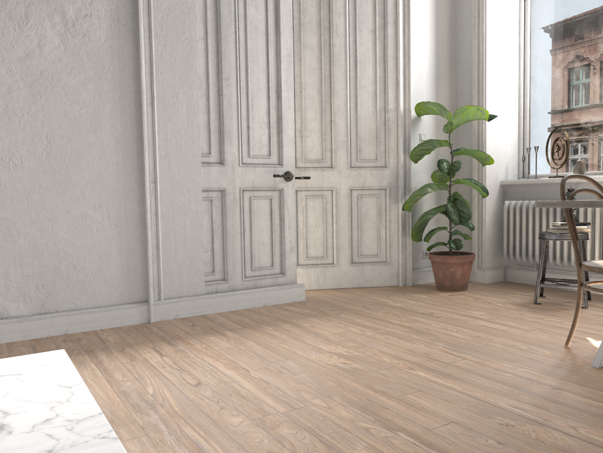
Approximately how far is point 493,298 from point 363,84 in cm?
212

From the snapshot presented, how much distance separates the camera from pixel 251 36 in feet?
12.8

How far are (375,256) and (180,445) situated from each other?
3187 millimetres

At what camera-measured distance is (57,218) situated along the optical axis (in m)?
3.22

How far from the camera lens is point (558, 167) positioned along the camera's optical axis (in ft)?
15.4

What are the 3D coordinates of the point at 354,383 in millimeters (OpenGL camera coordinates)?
(234, -668, -2297)

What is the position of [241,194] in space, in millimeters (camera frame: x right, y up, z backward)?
(-448, 267, -3879)

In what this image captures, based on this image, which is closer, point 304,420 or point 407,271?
point 304,420

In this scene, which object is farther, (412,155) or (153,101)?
(412,155)

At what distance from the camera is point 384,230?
471 centimetres

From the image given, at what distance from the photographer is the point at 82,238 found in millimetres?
3295

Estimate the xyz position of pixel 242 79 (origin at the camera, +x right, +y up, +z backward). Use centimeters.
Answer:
(-43, 112, -387)

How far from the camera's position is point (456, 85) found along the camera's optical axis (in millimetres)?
4983

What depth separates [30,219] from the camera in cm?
314

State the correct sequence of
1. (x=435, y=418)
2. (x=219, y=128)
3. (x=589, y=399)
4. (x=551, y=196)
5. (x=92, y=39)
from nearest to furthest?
1. (x=435, y=418)
2. (x=589, y=399)
3. (x=92, y=39)
4. (x=219, y=128)
5. (x=551, y=196)

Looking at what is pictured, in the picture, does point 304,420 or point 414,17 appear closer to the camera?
point 304,420

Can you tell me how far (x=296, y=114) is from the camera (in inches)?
178

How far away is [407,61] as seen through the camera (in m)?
4.63

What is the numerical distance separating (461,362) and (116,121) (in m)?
2.53

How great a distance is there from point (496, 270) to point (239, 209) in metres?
2.52

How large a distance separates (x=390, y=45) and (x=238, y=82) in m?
1.56

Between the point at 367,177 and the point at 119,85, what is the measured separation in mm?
2224

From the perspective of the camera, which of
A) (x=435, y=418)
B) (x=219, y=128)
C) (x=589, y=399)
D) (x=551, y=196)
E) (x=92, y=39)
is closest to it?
(x=435, y=418)
